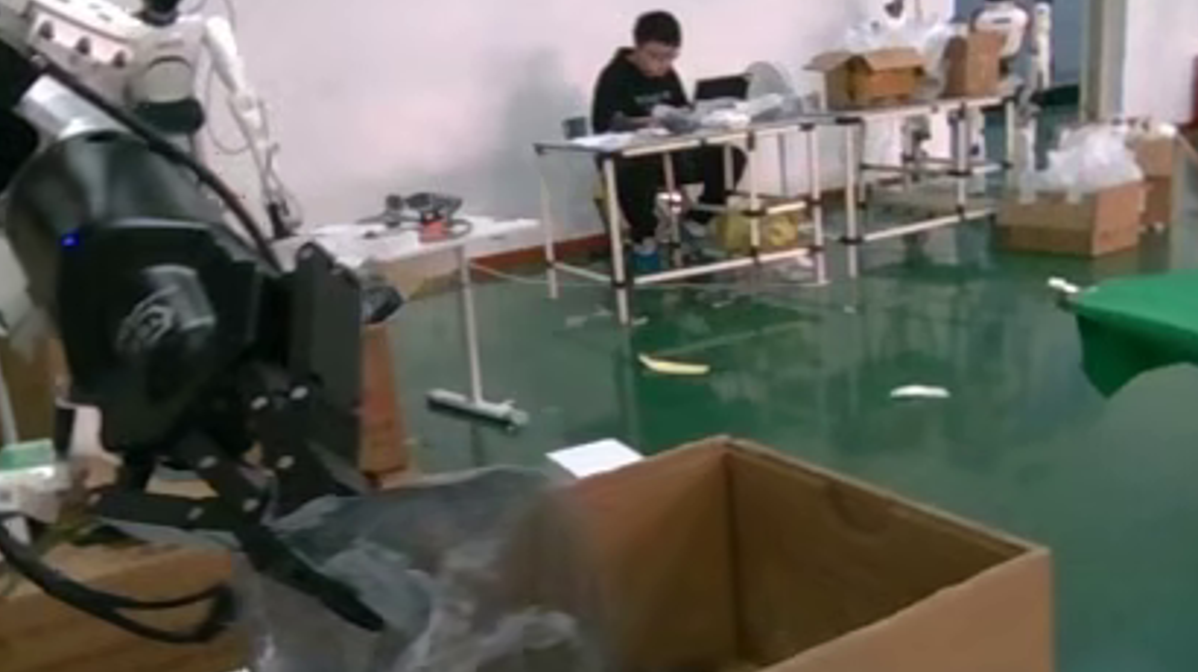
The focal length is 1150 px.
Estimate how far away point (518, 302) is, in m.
4.946
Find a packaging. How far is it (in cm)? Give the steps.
Pixel: (857, 77)
Edges: (826, 82), (922, 72)
Size in the image = sqrt((922 - 826)**2 + (82 - 72)**2) = 97 px
True size ~ 38.9 cm
Distance from the camera = focal length * true size / size in the image = 1150 * 38.9 / 97 = 461.2 cm
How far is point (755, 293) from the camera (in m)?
4.696
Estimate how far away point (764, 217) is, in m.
4.635
